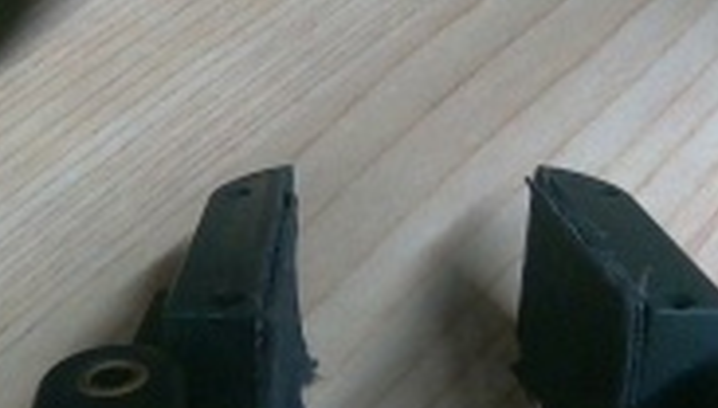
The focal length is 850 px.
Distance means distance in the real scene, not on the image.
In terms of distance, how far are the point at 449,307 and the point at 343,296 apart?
1.4 cm

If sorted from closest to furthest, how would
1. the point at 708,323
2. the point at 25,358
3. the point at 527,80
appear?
the point at 708,323 → the point at 25,358 → the point at 527,80

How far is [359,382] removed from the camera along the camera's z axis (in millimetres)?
107

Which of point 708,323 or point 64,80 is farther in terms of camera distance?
point 64,80

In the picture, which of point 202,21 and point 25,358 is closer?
point 25,358

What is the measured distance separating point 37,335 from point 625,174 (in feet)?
0.273

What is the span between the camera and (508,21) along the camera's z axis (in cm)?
13.4

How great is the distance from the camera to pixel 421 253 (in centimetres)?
11.5

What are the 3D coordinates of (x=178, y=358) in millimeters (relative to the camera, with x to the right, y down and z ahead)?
(-15, 13, 71)

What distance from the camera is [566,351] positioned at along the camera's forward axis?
83 millimetres

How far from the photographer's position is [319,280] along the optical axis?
0.113 metres

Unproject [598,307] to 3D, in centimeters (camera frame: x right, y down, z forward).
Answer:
(2.1, 0.9, 7.6)

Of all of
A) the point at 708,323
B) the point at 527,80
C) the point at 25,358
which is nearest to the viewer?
the point at 708,323

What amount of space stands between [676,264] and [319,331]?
4.9 centimetres

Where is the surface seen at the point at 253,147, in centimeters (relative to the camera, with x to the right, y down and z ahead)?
(-1.5, -0.8, 12.2)

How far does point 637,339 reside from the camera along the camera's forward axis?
7.1 cm

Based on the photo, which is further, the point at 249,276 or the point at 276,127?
the point at 276,127

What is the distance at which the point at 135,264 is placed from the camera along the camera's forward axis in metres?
0.113

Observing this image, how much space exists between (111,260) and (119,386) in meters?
0.046

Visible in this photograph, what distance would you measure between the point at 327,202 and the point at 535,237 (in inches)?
1.42

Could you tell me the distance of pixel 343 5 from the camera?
0.440 feet

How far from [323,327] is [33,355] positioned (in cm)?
3.7

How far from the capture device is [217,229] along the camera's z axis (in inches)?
3.31
